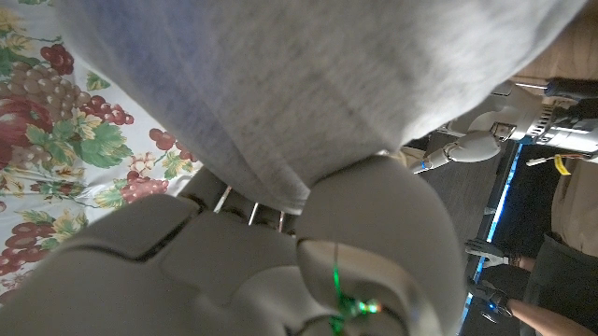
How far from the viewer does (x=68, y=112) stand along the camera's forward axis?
352 mm

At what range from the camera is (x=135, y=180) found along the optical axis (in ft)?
1.440

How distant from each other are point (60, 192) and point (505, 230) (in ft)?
7.637

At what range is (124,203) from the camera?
432 millimetres

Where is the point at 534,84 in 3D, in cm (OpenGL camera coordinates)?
(47.6, 16.2, -41.0)

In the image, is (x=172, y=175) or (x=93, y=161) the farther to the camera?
(x=172, y=175)

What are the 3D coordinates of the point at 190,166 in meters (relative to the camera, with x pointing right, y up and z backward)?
(-0.266, 0.015, -0.525)

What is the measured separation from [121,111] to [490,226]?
225.2 centimetres

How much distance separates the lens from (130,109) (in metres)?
0.405

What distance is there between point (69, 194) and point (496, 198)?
2.310m

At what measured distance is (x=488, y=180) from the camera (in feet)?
5.487

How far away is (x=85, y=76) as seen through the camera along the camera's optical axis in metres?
0.352

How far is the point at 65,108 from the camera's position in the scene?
0.350 meters

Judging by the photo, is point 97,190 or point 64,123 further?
point 97,190

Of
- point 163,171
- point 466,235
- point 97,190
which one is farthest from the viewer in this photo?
point 466,235

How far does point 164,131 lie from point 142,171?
0.093 meters

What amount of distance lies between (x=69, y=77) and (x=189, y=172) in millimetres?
257

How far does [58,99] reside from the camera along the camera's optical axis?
0.345 metres

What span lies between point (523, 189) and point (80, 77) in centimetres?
233.8

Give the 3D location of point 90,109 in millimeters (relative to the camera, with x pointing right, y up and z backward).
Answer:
(-357, 102, -361)

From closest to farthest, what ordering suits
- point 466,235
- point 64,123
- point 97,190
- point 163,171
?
point 64,123, point 97,190, point 163,171, point 466,235

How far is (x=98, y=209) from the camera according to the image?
398mm

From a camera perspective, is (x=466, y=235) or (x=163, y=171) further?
(x=466, y=235)
